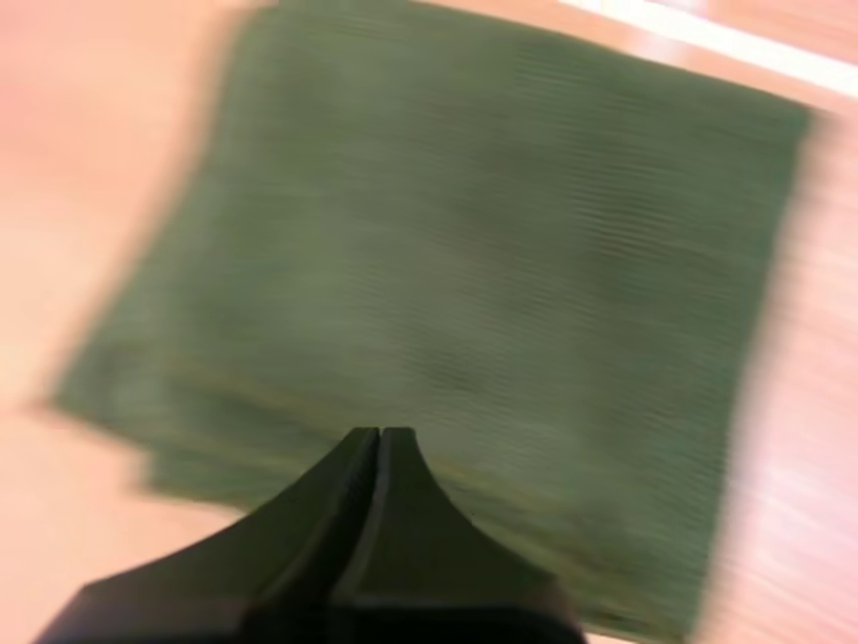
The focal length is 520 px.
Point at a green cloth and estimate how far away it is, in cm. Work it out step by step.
Position in the image: (484, 234)
Edges: (176, 216), (738, 378)
Span in pixels = √((738 − 176)² + (378 − 216)²) = 585 px
Physical span ≈ 21.7 cm
Distance from the camera = focal length × physical span ÷ span in pixels = 520 × 21.7 ÷ 585 = 19.3 cm
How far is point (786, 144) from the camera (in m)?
0.186
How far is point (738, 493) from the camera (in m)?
0.166
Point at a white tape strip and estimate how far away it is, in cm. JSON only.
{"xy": [833, 74], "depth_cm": 19.0}
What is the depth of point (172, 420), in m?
0.192
